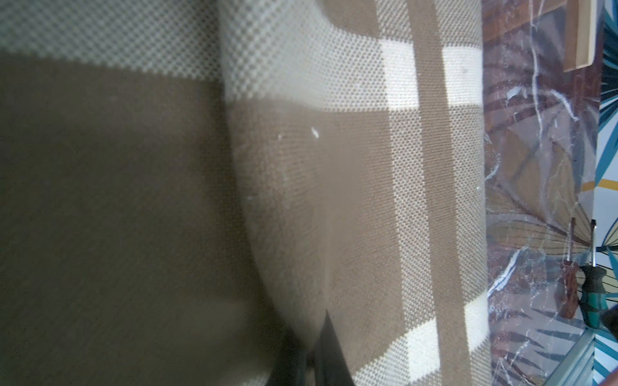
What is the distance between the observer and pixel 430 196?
0.384ft

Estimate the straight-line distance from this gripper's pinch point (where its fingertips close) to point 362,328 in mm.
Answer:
30

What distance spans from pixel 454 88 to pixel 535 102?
23.0 cm

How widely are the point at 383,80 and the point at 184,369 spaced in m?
0.137

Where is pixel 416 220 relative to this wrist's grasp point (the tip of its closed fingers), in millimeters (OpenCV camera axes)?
(57, -36, 20)

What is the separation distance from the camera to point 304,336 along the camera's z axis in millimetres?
76

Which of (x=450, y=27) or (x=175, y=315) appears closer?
(x=175, y=315)

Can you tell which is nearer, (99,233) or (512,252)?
(99,233)

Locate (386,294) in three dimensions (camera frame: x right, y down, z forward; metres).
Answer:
(0.040, 0.049, 0.111)

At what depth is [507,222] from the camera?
231 millimetres

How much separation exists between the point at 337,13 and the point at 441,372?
0.186 metres

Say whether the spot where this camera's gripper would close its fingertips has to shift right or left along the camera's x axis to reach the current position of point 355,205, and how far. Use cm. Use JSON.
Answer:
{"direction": "right", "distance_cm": 2.1}

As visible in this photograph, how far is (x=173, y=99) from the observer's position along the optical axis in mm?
68

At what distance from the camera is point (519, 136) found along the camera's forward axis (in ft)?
0.771

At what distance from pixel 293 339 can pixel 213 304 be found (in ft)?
0.108

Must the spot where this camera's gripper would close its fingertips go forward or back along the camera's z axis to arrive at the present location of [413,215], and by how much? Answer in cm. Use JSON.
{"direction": "forward", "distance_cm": 1.9}

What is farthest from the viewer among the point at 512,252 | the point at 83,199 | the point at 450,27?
the point at 512,252

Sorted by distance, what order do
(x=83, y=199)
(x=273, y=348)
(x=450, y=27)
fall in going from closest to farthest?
(x=83, y=199) < (x=273, y=348) < (x=450, y=27)

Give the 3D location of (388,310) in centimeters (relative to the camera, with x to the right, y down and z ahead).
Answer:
(4.2, 5.8, 11.2)

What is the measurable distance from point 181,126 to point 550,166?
16.57 inches

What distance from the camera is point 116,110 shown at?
6.3cm

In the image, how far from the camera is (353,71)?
0.090 meters

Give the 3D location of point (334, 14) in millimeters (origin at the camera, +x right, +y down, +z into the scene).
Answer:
(10, -63, 82)

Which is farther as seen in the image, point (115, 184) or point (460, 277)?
point (460, 277)

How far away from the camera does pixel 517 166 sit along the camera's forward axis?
0.235 m

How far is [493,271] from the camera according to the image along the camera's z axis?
0.221 metres

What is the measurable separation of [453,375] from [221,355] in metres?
0.139
